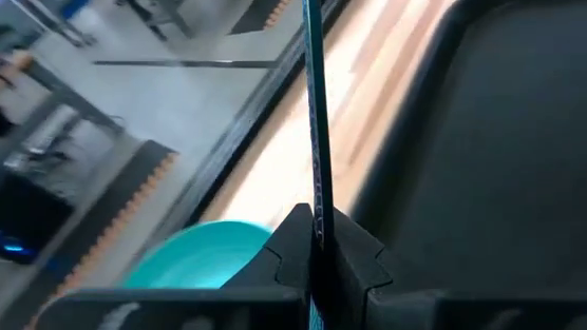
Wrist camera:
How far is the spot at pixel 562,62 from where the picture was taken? Somewhere near 27.9 cm.
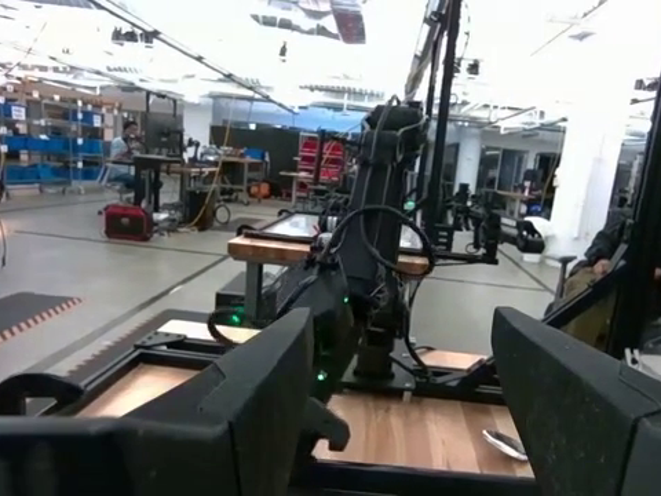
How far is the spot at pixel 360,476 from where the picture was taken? Somewhere near 46.2 cm.
